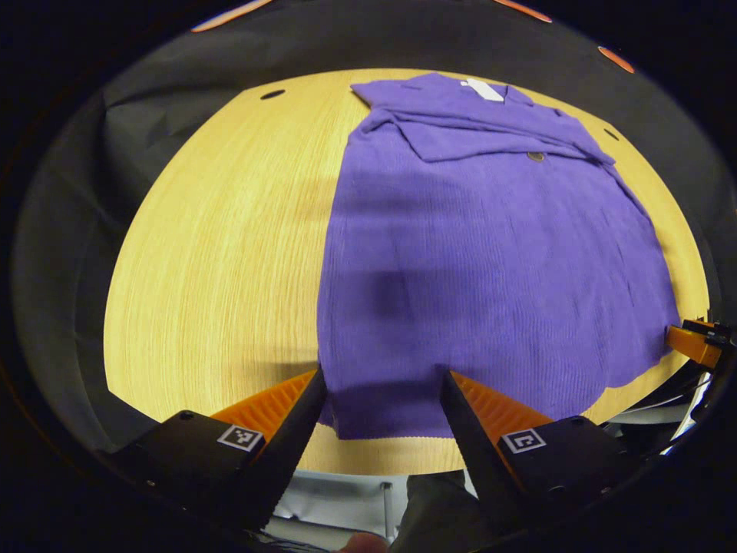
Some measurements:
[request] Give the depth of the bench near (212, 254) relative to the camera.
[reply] About 205mm
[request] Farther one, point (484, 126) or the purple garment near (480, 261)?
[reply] Point (484, 126)
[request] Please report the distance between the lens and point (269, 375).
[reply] About 163mm
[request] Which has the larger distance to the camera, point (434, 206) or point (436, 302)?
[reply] Point (434, 206)
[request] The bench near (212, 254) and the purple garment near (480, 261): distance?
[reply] About 243mm
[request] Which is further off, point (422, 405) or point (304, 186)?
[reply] Point (304, 186)
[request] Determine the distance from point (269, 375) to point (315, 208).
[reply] About 165mm
